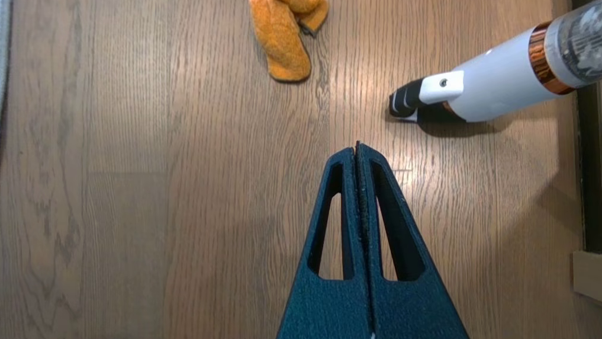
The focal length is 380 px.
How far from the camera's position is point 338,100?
593 mm

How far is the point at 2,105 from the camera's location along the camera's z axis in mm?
629

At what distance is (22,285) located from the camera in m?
0.60

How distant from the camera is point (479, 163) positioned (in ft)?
1.88

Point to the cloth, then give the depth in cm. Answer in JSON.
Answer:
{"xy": [285, 27], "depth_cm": 52.8}

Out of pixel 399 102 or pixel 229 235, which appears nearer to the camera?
pixel 399 102

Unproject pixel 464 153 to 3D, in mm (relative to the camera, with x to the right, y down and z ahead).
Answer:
(253, -25, 574)

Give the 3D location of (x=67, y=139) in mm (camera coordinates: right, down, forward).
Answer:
(-370, -48, 620)

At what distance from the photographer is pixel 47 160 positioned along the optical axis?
24.39 inches

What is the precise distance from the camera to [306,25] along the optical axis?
23.35 inches

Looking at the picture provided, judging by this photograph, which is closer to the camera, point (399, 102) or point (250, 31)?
point (399, 102)

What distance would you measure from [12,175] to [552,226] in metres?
0.85

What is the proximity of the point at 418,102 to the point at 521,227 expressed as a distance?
26.4cm

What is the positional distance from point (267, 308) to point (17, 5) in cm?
63.7

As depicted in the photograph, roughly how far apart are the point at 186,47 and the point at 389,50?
0.32 meters

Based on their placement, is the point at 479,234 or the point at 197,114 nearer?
the point at 479,234

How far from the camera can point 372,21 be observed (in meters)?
0.60

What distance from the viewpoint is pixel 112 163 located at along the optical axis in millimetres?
611
